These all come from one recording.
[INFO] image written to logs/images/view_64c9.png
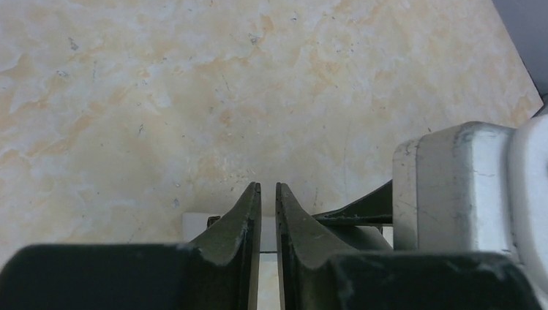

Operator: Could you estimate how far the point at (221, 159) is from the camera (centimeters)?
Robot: 27.3cm
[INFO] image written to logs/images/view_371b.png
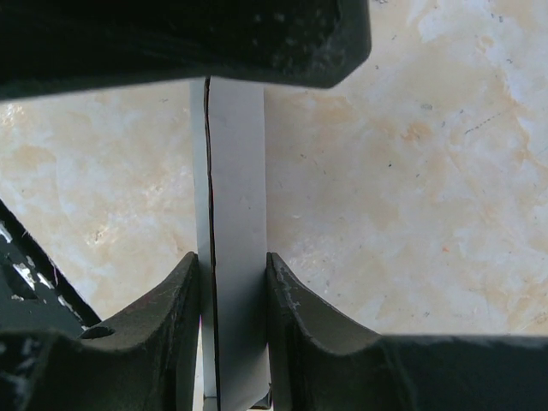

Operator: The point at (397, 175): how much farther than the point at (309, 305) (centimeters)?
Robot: 11.9cm
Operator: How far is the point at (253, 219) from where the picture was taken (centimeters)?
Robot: 13.2cm
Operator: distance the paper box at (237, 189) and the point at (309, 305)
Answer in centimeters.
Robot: 5.3cm
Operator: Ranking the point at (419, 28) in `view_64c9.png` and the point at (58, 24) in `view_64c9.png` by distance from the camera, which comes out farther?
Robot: The point at (419, 28) in `view_64c9.png`
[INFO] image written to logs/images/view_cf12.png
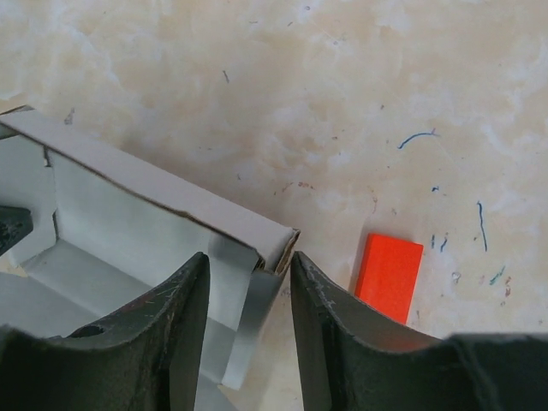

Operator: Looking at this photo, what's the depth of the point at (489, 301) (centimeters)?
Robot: 18.6cm
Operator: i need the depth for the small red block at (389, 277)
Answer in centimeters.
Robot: 17.7cm
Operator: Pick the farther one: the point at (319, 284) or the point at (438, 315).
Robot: The point at (438, 315)
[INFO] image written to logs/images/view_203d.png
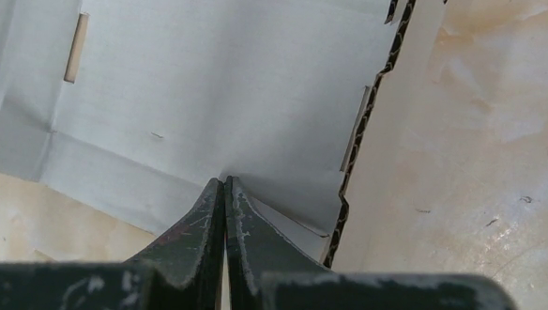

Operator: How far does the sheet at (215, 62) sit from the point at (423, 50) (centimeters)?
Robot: 6.9cm
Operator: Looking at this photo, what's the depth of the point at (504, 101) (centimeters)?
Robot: 12.5cm
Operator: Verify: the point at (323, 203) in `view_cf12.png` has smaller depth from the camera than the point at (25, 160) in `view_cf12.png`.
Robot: No
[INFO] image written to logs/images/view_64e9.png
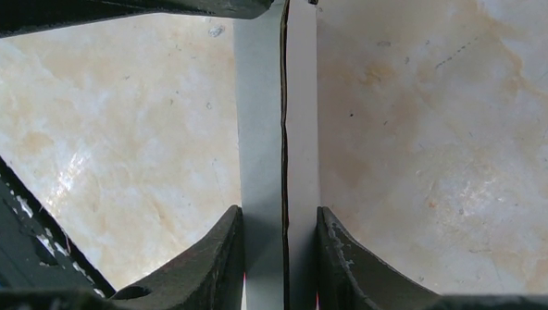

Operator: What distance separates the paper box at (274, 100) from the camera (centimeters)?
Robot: 11.7cm
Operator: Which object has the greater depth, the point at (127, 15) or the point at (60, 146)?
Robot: The point at (60, 146)
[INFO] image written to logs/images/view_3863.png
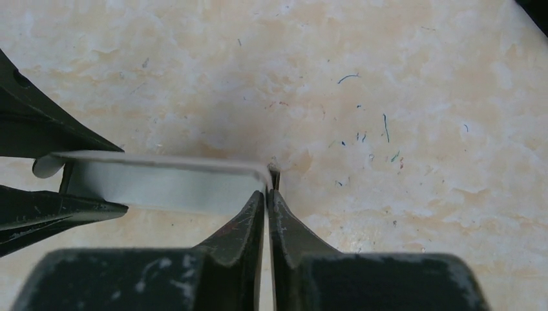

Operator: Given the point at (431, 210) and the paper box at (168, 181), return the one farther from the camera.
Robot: The point at (431, 210)
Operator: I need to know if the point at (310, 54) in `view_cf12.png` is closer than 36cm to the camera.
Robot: Yes
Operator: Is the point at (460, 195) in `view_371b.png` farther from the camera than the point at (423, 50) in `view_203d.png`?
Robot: Yes
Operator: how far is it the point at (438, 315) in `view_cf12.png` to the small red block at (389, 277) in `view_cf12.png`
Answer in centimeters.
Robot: 3.6cm
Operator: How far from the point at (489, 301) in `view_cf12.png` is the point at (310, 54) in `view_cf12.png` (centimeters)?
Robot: 15.5cm
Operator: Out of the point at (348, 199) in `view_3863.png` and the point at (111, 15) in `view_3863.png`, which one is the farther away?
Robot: The point at (111, 15) in `view_3863.png`
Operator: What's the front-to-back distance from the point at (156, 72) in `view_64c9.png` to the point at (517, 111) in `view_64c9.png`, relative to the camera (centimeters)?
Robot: 22.9cm
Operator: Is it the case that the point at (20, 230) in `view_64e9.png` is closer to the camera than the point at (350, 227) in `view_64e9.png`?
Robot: No
